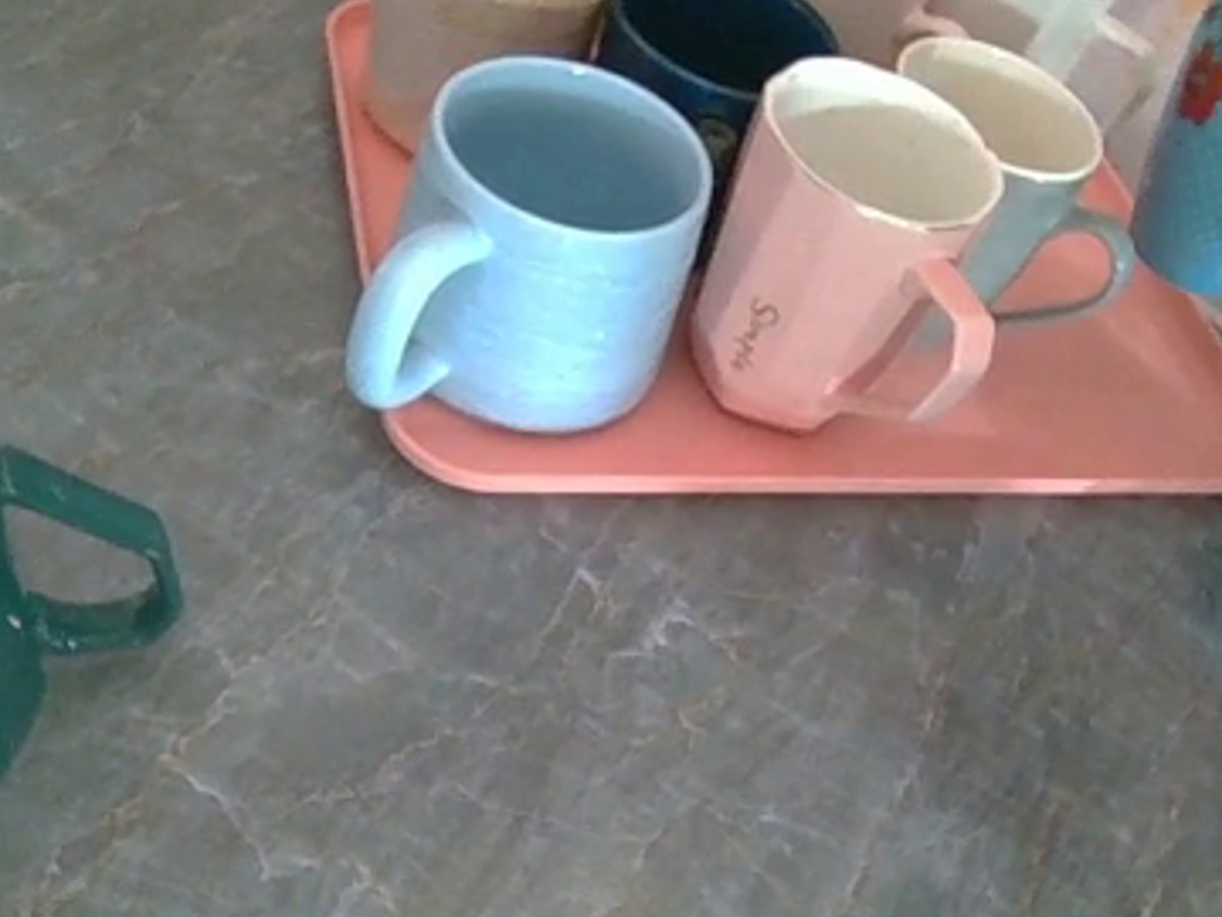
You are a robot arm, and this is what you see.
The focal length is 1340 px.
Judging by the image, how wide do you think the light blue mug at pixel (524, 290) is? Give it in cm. about 9.1 centimetres
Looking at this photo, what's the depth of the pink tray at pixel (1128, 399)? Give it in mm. about 570 millimetres
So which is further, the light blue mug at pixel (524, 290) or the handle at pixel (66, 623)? the light blue mug
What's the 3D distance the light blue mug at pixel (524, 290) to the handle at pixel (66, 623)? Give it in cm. about 16.2 centimetres
